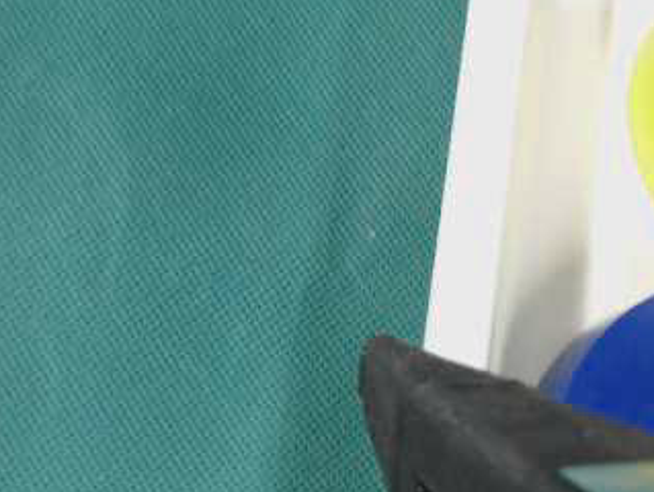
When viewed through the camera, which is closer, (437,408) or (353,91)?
(437,408)

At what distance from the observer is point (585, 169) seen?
0.27 m

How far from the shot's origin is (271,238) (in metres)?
0.26

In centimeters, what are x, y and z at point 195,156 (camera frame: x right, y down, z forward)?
(-2.6, -1.7, 26.1)

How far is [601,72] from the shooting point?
0.28 meters

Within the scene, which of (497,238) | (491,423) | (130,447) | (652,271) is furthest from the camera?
(652,271)

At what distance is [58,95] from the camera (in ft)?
0.85

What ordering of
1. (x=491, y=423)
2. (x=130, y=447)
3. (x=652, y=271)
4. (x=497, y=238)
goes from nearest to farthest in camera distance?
(x=491, y=423)
(x=497, y=238)
(x=130, y=447)
(x=652, y=271)

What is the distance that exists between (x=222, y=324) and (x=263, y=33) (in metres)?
0.06

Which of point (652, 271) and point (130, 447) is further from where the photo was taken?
point (652, 271)

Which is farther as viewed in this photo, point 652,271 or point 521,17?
point 652,271

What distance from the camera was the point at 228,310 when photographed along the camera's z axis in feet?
0.83

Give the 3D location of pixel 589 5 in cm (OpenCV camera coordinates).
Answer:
(5.4, -4.9, 28.3)

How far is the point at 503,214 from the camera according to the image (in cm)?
21.8

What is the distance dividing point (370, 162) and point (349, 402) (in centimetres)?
4.9

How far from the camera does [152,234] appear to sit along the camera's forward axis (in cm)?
25.4

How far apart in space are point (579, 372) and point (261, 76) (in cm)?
8.5

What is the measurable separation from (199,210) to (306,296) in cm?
2.6

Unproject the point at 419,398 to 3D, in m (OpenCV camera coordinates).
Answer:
(0.009, 0.015, 0.131)

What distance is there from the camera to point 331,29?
10.80 inches

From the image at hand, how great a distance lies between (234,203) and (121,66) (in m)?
0.04

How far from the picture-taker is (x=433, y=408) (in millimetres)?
126
